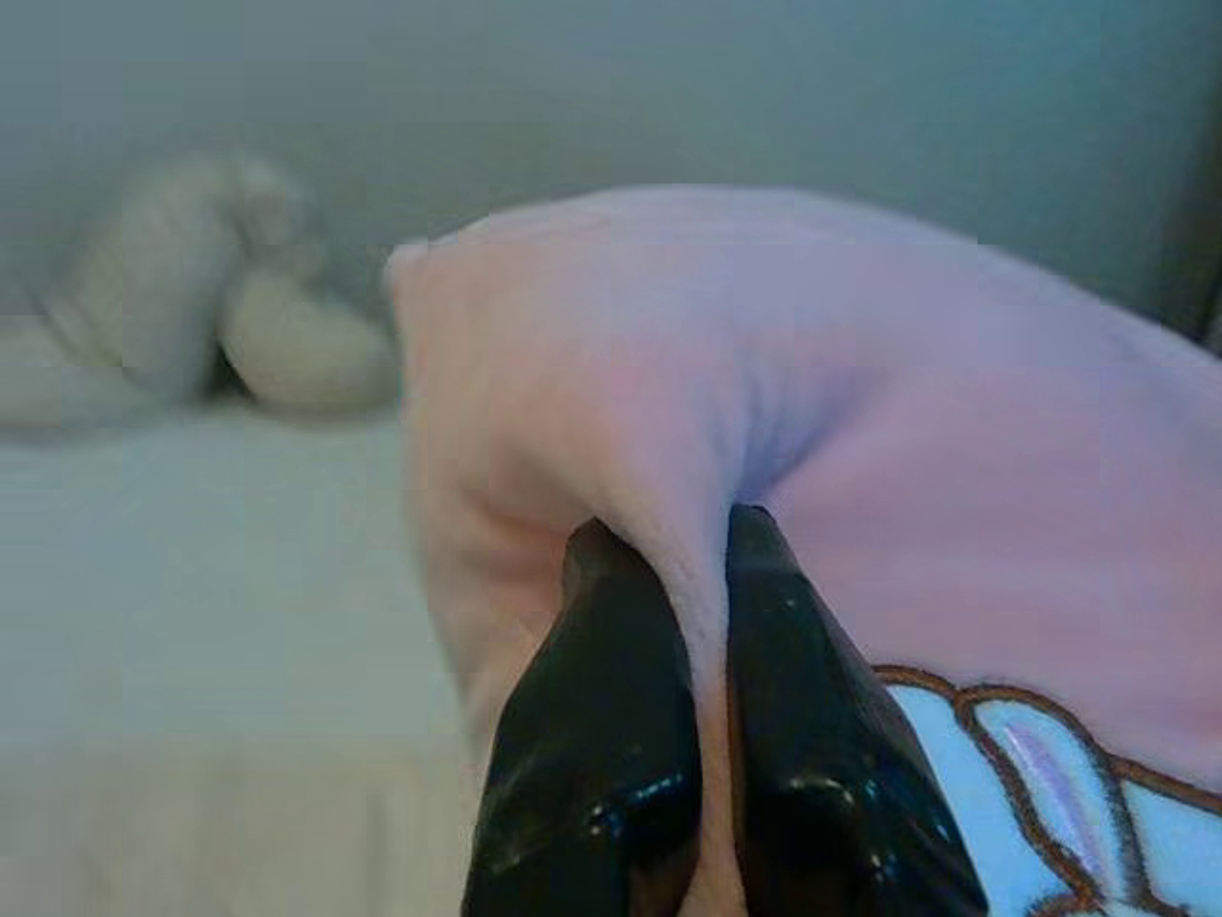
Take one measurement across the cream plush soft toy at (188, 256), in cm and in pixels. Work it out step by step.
True span ~ 25.9 cm
Opposite edges: (182, 161), (198, 393)
Span in pixels = sqrt((198 - 182)**2 + (393 - 161)**2) = 233 px
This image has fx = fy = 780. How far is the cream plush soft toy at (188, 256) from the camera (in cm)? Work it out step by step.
Depth = focal length * true span / span in pixels = 780 * 25.9 / 233 = 86.7 cm
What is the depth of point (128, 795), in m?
0.416
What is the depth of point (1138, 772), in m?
0.102
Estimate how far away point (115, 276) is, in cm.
83.7
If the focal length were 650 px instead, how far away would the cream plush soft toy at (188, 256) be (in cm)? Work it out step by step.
Depth = focal length * true span / span in pixels = 650 * 25.9 / 233 = 72.3 cm
